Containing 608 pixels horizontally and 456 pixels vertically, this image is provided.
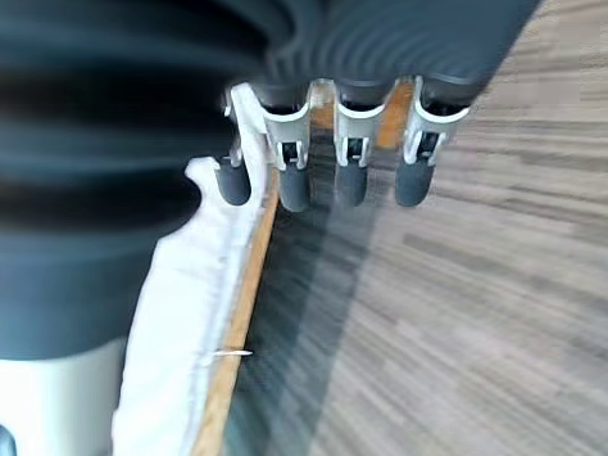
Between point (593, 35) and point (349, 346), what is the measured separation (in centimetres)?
74.7

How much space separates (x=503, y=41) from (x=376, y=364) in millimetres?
897

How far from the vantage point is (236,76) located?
7.3 cm

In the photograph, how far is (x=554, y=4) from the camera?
749 millimetres

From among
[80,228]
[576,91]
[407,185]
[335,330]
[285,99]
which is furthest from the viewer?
[335,330]

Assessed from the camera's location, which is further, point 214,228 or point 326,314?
point 326,314

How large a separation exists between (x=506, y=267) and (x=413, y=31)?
72.8cm

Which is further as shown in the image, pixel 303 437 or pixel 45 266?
pixel 303 437

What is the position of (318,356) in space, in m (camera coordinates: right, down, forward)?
(0.040, 0.346, 1.064)

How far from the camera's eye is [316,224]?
1185mm

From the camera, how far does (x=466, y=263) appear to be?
775 millimetres

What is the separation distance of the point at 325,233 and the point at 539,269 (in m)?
0.574

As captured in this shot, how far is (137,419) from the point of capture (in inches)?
28.89

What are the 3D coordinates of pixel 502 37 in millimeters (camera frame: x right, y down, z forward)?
(36, -35, 79)

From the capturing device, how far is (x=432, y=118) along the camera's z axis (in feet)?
0.397

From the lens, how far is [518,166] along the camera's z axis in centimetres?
74.0

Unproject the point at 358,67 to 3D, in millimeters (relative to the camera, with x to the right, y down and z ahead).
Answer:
(10, -30, 81)

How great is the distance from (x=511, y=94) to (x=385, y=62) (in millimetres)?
816

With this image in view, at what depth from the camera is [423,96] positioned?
117 millimetres

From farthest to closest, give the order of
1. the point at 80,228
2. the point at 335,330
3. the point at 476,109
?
1. the point at 335,330
2. the point at 476,109
3. the point at 80,228

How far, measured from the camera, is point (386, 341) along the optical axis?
88.8 centimetres

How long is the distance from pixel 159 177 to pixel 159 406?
0.800 m
